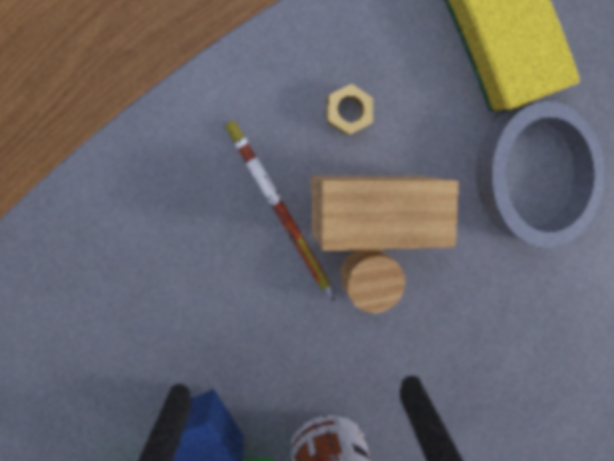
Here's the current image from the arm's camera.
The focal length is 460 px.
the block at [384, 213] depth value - 232 millimetres
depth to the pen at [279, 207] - 271 millimetres
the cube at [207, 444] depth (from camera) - 253 millimetres
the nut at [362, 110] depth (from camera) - 267 millimetres
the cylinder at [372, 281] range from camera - 265 millimetres
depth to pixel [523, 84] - 254 millimetres
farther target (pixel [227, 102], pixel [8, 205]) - pixel [8, 205]
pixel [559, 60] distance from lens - 254 millimetres
